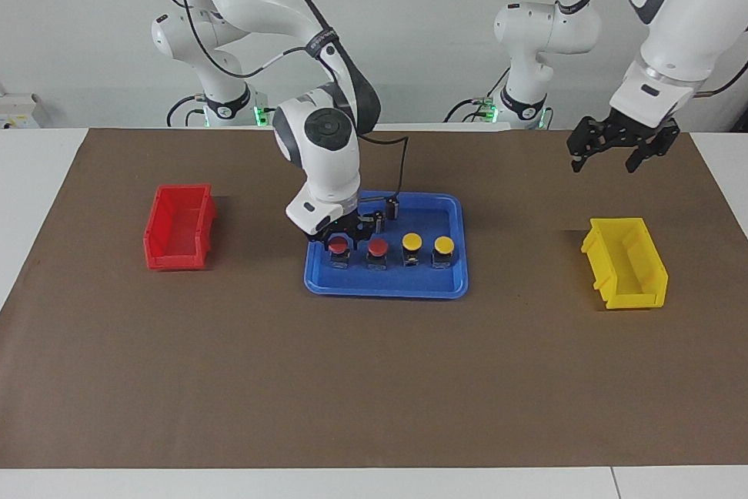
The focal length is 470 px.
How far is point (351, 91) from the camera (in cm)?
75.7
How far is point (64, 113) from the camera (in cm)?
194.0
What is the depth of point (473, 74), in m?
1.872
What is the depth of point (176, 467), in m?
0.776
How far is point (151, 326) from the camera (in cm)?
92.1
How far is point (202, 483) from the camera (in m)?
0.766
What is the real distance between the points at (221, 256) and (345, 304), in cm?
29.4
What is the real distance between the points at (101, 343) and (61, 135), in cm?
61.6
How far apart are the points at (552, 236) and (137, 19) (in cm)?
151.5
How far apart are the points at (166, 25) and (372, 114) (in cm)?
59.8
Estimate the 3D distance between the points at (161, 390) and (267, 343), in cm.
19.8
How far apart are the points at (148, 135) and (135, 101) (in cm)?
84.5
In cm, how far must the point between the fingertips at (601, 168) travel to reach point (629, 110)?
20.0
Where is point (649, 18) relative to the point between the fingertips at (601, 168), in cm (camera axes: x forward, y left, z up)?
-18.5, 2.9, 16.5
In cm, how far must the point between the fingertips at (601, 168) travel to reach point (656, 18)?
25.4
